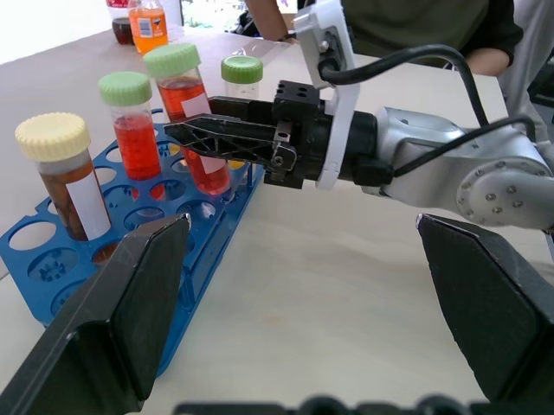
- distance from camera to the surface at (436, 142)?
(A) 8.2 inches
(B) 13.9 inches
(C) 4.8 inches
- A
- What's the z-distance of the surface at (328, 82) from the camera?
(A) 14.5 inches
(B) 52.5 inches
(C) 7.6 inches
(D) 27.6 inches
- C
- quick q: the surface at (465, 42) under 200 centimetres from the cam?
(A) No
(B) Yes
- B
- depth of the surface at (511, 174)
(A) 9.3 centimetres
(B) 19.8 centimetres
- B
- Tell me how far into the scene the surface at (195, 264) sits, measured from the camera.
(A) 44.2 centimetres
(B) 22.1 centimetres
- B
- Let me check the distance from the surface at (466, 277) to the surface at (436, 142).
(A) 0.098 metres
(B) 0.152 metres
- B
